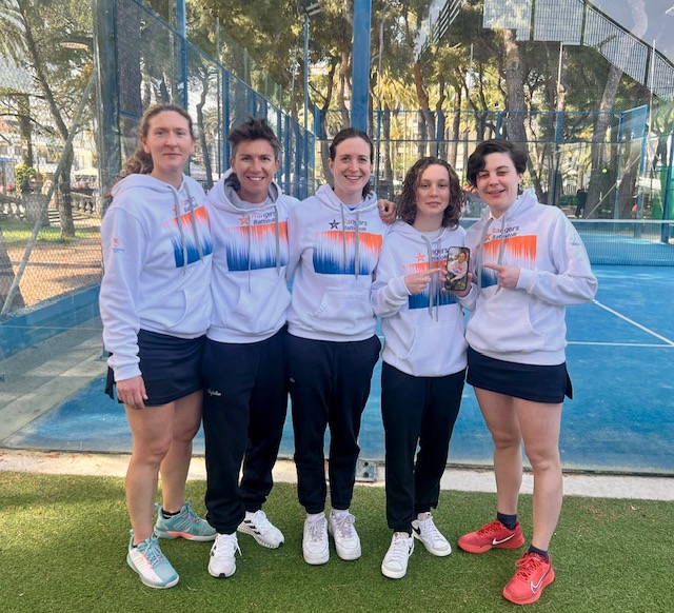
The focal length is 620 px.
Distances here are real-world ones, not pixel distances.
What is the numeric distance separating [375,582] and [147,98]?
4.48m

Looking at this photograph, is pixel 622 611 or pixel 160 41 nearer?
pixel 622 611

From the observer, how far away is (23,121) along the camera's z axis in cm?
457

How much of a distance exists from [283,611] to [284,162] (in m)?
10.6

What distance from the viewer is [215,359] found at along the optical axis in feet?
8.24

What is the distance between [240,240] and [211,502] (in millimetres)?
1141

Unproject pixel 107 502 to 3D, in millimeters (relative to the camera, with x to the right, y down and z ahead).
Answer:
(-1175, 1008, 3186)

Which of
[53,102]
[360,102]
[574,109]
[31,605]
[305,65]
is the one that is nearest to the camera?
[31,605]

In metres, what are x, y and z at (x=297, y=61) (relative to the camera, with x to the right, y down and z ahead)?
(-1.45, -9.01, 22.86)

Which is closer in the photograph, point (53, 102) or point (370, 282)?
point (370, 282)

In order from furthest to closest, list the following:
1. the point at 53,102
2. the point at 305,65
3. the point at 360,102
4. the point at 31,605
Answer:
1. the point at 305,65
2. the point at 53,102
3. the point at 360,102
4. the point at 31,605

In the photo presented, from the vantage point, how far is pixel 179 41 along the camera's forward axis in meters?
5.91

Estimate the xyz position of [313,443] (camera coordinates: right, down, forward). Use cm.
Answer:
(-10, 61, 275)

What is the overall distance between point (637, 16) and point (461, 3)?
251 inches

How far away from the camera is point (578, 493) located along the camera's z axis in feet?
10.9

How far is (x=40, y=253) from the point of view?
4852 millimetres

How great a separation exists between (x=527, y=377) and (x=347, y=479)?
952 millimetres

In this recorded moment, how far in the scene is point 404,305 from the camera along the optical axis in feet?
8.60

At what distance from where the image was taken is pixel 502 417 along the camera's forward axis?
265 centimetres

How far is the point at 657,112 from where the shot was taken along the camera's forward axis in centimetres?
1866

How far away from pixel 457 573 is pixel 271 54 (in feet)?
62.0

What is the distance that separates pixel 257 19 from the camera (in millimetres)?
17562

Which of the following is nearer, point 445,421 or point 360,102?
point 445,421
